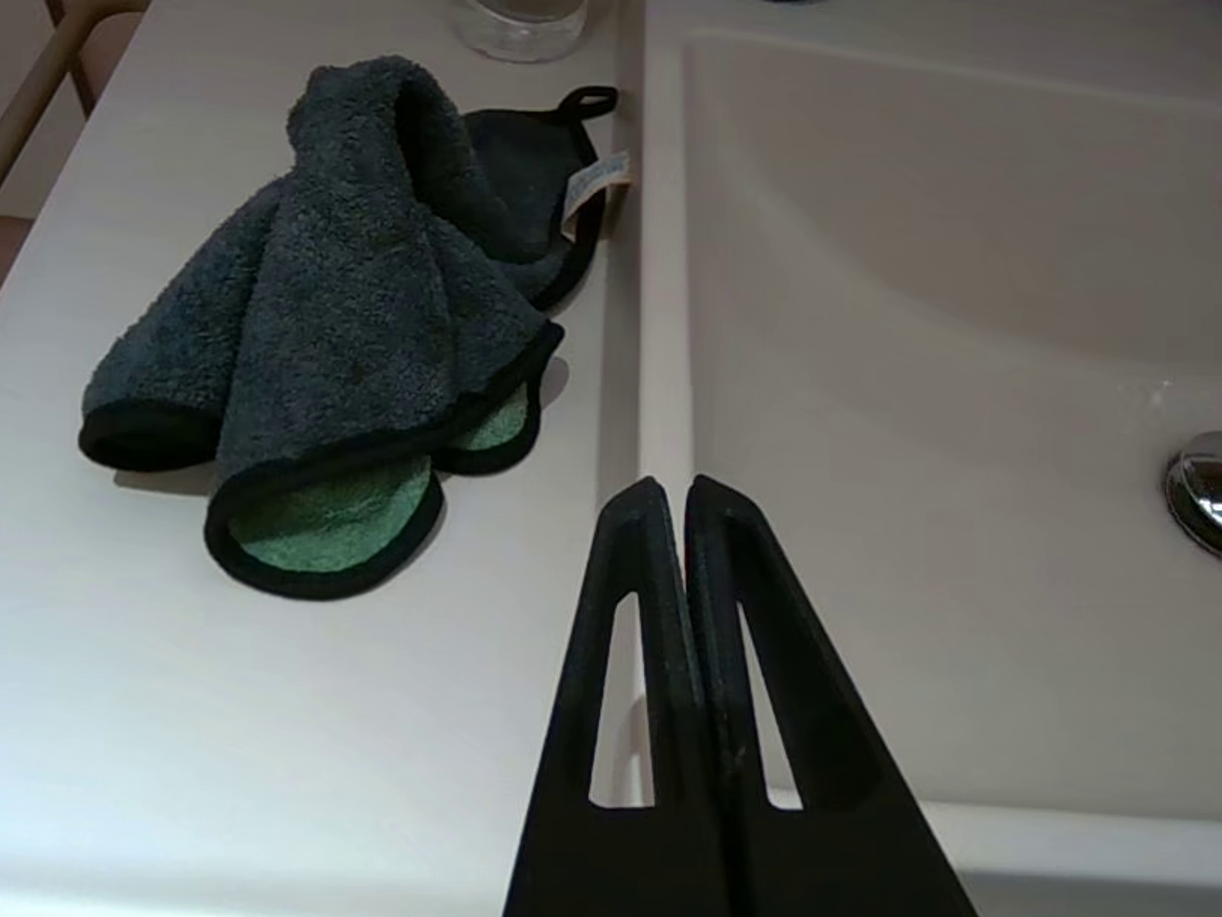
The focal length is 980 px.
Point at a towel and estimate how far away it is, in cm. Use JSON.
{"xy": [330, 359], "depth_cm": 29.6}
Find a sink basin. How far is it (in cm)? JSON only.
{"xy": [1033, 273], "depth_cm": 46.4}
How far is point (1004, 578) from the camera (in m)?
0.390
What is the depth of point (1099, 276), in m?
0.461
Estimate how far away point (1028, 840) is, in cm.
22.4
